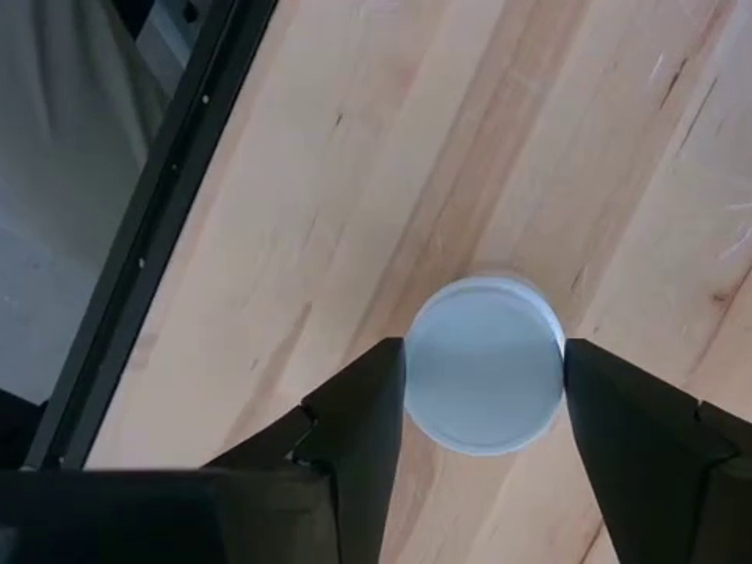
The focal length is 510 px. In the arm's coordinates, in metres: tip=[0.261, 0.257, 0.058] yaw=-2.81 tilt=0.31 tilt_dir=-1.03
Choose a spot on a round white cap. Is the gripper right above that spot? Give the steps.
Round white cap: at (417, 376)
Spot straight below the gripper: (494, 366)
Gap right in the picture ≈ -0.017 m
Gap up in the picture ≈ -0.003 m
Picture right, in the arm's axes = (cos(yaw), sin(yaw)) = (cos(-2.81), sin(-2.81)) = (-0.946, -0.326)
Picture up, in the arm's axes = (-sin(yaw), cos(yaw)) = (0.326, -0.946)
Move = gap right · picture right + gap up · picture up = -0.017 · (-0.946, -0.326) + (-0.003) · (0.326, -0.946) = (0.015, 0.008) m
New position = tip + move = (0.261, 0.257) + (0.015, 0.008) = (0.276, 0.265) m
Distance to move = √(0.015² + 0.008²) = 0.017 m
Lined up (within 0.02 m)? 0.017 < 0.02, so yes
